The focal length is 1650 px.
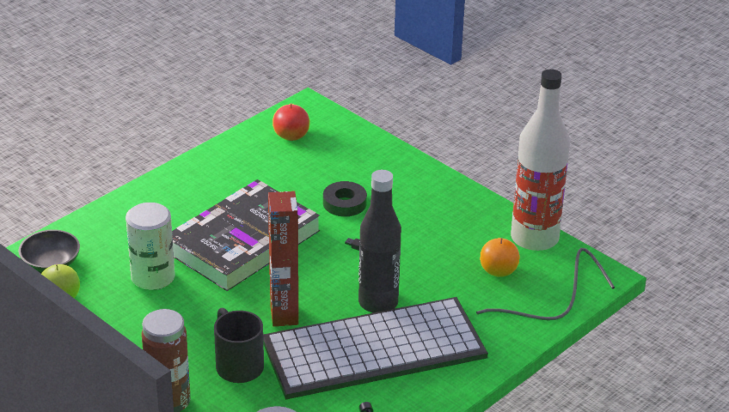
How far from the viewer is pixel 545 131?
2.459m

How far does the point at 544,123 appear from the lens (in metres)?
2.457

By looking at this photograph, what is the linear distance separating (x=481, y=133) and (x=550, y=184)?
1489 millimetres

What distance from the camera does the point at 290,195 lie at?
2.328 meters

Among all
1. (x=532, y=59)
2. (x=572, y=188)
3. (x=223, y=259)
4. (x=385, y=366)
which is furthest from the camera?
(x=532, y=59)

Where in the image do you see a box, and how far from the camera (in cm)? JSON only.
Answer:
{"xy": [284, 257], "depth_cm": 234.8}

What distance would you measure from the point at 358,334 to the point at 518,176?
14.24 inches

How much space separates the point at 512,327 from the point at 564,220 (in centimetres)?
131.4

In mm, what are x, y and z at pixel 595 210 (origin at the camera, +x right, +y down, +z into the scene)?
(523, 11, 3748)

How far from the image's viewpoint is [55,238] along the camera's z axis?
2558 millimetres

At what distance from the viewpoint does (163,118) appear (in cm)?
401.3

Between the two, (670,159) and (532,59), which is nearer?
(670,159)

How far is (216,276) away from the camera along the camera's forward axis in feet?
8.178

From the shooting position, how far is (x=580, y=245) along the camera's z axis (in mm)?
2592

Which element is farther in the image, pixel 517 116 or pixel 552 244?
pixel 517 116

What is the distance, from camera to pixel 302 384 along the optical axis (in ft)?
7.569

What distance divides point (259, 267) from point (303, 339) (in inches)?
7.57

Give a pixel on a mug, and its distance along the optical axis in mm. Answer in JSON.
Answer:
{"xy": [238, 345], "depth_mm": 2285}

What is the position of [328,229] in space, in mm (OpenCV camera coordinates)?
(-56, 37, 2611)
